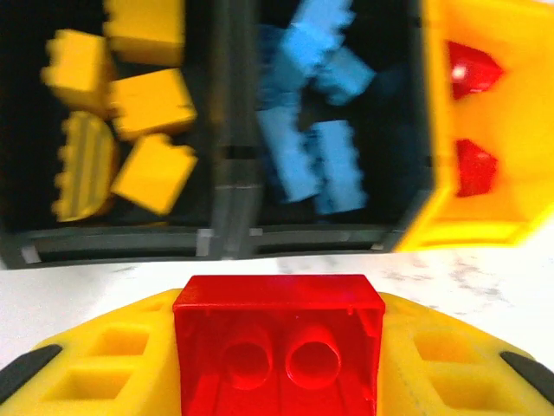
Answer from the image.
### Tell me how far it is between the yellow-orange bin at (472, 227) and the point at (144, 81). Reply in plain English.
Approximately 9.7 in.

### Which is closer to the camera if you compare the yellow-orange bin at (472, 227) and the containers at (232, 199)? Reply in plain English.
It looks like the containers is nearer.

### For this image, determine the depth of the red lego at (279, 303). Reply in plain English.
Somewhere near 3.0 in.

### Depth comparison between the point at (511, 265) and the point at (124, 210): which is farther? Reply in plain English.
The point at (511, 265), I'd say.

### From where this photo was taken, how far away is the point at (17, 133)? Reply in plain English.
I'd estimate 7.0 in.

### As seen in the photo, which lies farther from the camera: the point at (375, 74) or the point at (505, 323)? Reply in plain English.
The point at (505, 323) sits farther back.

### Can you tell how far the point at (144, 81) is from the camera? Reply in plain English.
The depth is 8.0 in.

